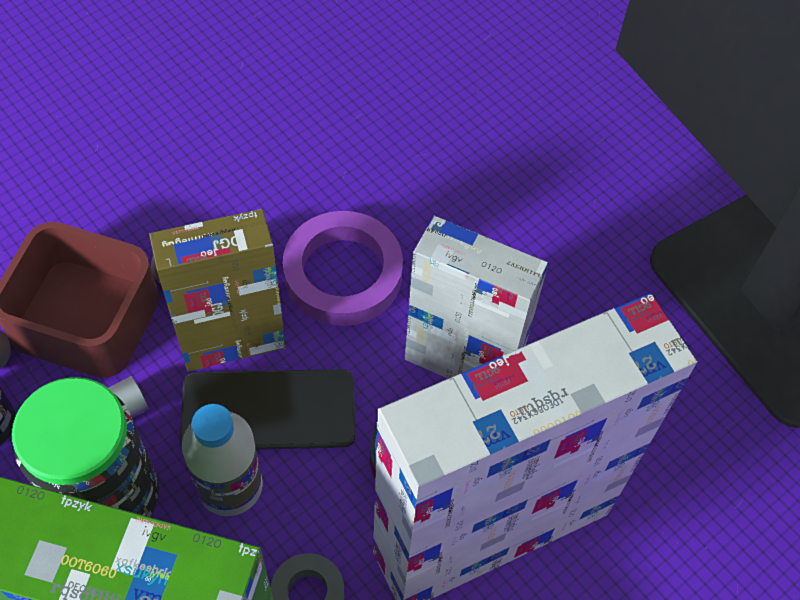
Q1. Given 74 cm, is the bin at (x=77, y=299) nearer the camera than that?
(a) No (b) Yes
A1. a

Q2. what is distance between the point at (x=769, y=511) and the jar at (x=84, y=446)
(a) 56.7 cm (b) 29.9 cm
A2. a

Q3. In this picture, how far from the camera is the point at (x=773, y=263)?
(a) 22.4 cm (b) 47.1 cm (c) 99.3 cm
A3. c

